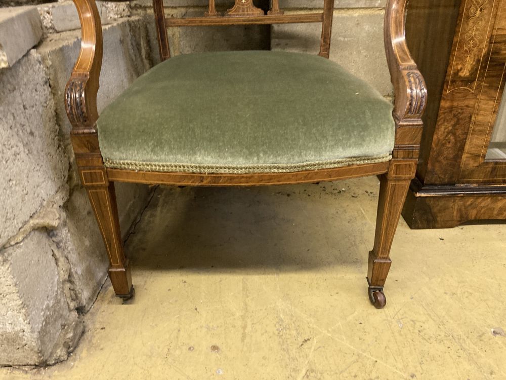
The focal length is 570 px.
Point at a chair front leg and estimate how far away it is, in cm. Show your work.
Pixel: (387, 224)
Endpoints: (372, 302), (401, 159)
Apparent size = √((401 - 372)² + (302 - 159)²) = 146 px
Actual size ≈ 28.0 cm
Depth = focal length × actual size / apparent size = 570 × 28.0 / 146 = 109.3 cm
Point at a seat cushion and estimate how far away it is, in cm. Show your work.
Pixel: (247, 116)
Endpoints: (97, 122), (390, 112)
Apparent size = √((390 - 97)² + (122 - 112)²) = 293 px
Actual size ≈ 50.8 cm
Depth = focal length × actual size / apparent size = 570 × 50.8 / 293 = 98.8 cm
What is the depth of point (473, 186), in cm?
137.2
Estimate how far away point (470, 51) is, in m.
1.23
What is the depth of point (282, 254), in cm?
134.8
